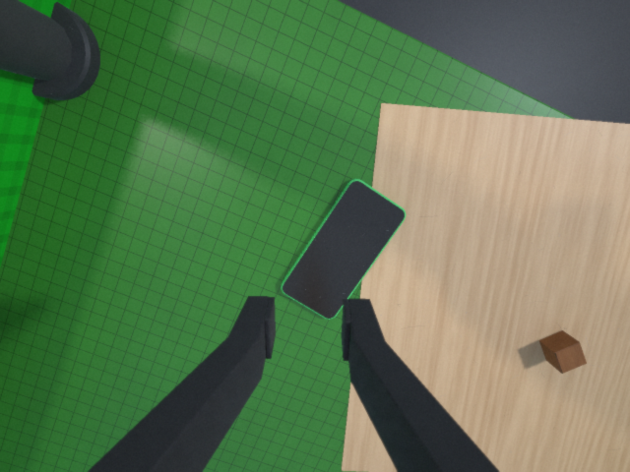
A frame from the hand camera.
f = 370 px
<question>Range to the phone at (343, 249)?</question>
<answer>16.3 inches.</answer>
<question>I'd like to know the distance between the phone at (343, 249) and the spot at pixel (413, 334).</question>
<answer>5.6 inches.</answer>
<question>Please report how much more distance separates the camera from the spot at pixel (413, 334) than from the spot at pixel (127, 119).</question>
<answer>2.5 inches.</answer>
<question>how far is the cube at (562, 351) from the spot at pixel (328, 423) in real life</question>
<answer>11.6 inches.</answer>
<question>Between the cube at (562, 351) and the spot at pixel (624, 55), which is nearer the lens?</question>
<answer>The cube at (562, 351).</answer>
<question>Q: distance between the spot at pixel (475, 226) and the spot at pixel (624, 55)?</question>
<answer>43.6 inches.</answer>
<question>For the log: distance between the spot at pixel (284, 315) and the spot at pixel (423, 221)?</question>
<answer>7.7 inches.</answer>
